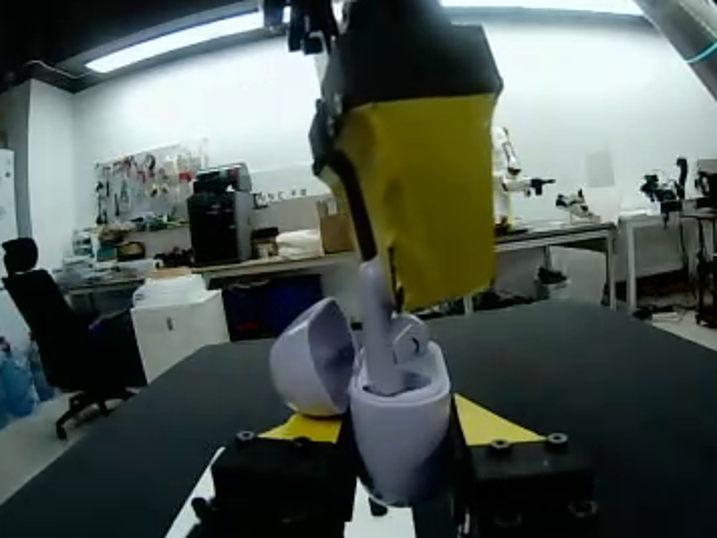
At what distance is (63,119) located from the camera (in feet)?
10.17

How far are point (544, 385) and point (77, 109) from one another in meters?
4.38

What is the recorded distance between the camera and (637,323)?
489mm

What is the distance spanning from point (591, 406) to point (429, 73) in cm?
36.1

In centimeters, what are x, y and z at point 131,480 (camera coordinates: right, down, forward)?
(-19.8, 18.1, 29.4)

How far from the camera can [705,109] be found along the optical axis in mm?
2702

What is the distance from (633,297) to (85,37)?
4818mm

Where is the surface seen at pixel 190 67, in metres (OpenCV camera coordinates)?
(-1.469, -1.655, 3.109)

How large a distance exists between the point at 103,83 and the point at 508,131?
11.885ft

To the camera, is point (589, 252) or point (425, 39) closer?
point (425, 39)

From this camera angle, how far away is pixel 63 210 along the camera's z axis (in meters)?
3.10

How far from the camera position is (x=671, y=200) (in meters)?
2.33

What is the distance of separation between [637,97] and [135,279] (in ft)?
13.55

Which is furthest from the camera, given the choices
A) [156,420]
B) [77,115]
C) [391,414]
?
[77,115]

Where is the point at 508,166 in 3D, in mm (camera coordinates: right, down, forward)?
(965, -663, 2574)

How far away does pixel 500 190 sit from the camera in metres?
2.63

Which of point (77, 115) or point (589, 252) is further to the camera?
point (77, 115)

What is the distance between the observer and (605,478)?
0.23 m

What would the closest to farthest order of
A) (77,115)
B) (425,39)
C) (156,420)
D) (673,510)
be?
(425,39) → (673,510) → (156,420) → (77,115)

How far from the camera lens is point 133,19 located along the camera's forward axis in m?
2.57

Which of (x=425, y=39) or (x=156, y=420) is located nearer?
(x=425, y=39)

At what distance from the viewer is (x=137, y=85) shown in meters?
3.16

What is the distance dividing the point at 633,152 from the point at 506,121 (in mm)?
1131
